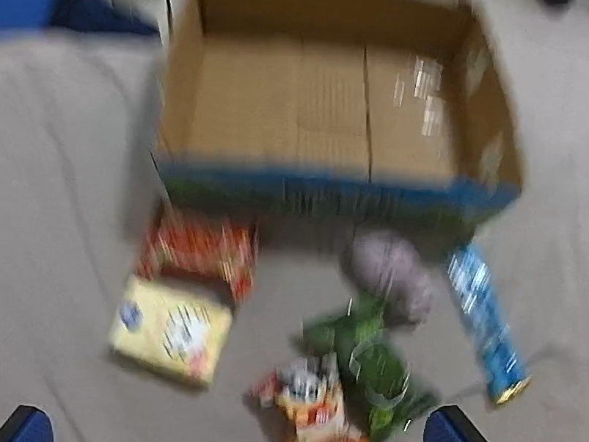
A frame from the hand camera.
**Suppose you trimmed away the right half of the picture. Would most of the red snack bag near 187,245 remain?**
yes

**Scanning the photo from its right edge to its left, does the centre come before or after the red snack bag near 187,245?**
before

